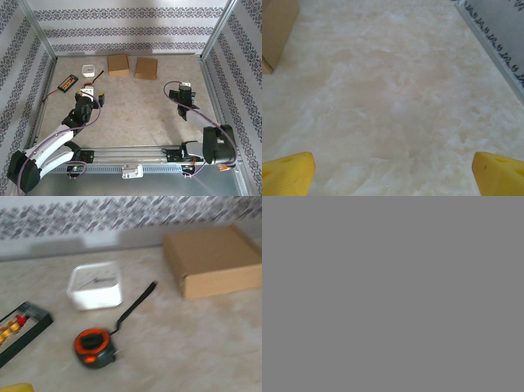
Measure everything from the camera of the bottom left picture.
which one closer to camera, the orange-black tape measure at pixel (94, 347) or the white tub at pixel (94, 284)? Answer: the orange-black tape measure
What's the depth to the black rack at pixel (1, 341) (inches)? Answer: 13.2 inches
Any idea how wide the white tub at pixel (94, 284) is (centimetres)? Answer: 9.1 centimetres
